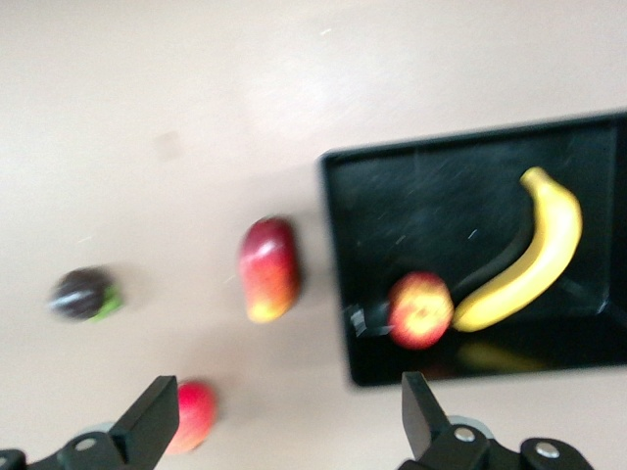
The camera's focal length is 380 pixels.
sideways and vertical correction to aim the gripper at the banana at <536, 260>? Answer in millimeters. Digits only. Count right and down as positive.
[244, -18]
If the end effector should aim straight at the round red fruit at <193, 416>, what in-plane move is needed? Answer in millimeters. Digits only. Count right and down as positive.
[-140, 180]
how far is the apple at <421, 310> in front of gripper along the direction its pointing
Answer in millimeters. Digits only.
237
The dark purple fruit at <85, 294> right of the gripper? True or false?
False.
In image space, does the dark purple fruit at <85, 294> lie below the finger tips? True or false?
False.
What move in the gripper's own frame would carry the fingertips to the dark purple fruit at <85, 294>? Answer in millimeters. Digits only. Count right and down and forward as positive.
[-258, 25, 271]
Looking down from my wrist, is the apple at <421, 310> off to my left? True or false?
False.
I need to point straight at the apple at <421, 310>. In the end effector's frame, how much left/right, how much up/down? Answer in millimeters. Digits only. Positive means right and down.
[122, 35]
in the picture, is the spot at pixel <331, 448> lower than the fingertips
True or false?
True.
